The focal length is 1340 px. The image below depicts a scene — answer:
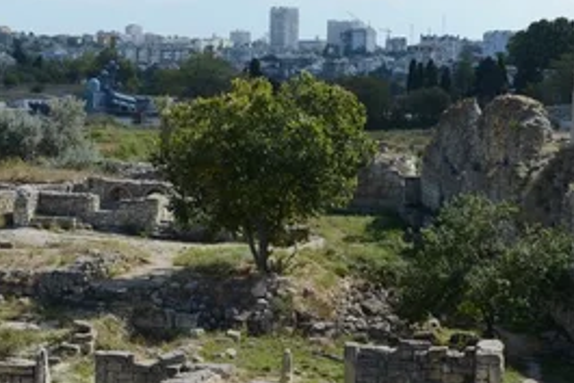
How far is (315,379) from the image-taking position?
21.1 m

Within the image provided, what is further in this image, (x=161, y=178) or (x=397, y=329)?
(x=161, y=178)

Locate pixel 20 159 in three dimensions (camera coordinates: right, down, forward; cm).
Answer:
(-1020, -124, 5082)

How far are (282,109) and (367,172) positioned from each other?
18049mm

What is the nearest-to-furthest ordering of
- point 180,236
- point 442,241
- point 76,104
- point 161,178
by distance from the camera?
point 442,241 < point 180,236 < point 161,178 < point 76,104

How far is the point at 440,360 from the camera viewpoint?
1655 cm

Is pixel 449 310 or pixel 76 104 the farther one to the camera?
pixel 76 104

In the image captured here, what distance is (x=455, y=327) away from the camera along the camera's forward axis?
83.4 feet

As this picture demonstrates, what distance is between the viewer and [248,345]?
2426 centimetres

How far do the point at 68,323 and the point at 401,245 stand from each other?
13.3 meters

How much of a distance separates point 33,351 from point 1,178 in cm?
2222

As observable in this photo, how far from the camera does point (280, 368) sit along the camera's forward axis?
21741 mm

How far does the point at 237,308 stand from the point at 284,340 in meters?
1.80

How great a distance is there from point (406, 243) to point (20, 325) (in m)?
14.6

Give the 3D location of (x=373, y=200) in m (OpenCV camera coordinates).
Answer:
(2.97, 0.30, 46.33)

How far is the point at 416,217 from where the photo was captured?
4444cm

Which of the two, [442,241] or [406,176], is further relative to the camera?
[406,176]

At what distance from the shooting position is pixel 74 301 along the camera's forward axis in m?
26.8

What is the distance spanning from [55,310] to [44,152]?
26.3 metres

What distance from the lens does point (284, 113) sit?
28719 millimetres

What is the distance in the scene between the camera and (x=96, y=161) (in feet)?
167

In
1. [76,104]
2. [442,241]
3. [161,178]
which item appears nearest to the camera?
[442,241]

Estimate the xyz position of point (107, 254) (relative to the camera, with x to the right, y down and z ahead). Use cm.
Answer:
(-396, 139, 2936)
